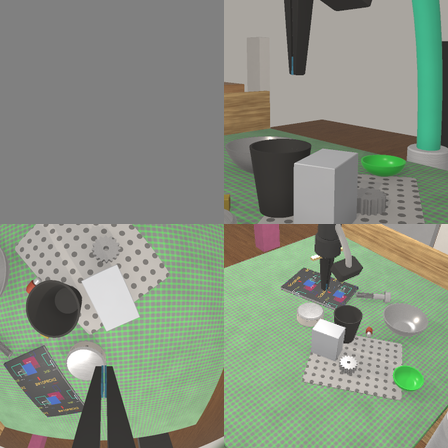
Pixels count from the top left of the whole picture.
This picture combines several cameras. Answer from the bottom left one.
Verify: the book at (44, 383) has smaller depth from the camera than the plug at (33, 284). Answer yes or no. No
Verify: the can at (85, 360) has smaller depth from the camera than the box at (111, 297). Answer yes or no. No
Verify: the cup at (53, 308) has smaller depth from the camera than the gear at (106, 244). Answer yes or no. No
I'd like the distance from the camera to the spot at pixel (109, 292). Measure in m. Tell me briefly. Relative to the camera, the spot at pixel (109, 292) sits at a depth of 0.174 meters.
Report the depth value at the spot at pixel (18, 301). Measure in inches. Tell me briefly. From the lens, the spot at pixel (18, 301) is about 10.1 inches away.
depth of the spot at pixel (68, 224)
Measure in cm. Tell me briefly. The spot at pixel (68, 224) sits 20.2 centimeters from the camera.
